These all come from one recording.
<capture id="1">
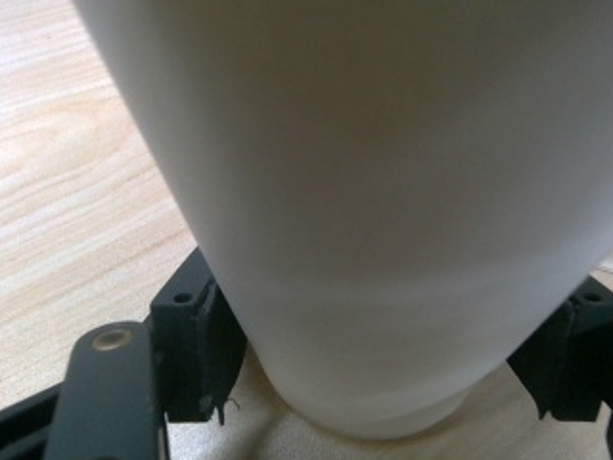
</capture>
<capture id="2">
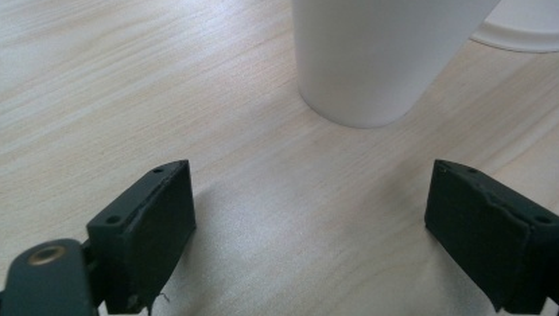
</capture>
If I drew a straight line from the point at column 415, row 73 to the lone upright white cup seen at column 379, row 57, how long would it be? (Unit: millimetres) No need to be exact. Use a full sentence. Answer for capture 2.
The distance of the point at column 415, row 73 from the lone upright white cup seen at column 379, row 57 is about 17 mm.

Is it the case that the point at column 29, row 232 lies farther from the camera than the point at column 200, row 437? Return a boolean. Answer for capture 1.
true

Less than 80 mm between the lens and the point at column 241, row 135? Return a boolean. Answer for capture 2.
false

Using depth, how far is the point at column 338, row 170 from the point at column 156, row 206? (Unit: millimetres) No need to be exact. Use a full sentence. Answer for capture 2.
In the real scene, the point at column 338, row 170 and the point at column 156, row 206 are separated by 71 mm, point to point.

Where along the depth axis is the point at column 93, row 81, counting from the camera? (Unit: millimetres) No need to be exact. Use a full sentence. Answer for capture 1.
The point at column 93, row 81 has a depth from the camera of 166 mm.

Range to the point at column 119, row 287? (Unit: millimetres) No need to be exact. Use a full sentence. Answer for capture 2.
The distance from the camera to the point at column 119, row 287 is 62 mm.

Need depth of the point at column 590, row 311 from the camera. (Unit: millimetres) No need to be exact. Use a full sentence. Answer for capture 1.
Measured from the camera, the point at column 590, row 311 is 64 mm away.

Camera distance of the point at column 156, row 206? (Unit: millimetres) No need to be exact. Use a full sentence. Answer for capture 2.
The distance between the camera and the point at column 156, row 206 comes out to 71 mm.

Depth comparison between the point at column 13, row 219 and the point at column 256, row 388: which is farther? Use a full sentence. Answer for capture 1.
For the point at column 13, row 219 versus the point at column 256, row 388, the deeper object is the point at column 13, row 219.

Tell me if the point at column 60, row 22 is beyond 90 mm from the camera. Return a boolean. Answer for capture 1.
true

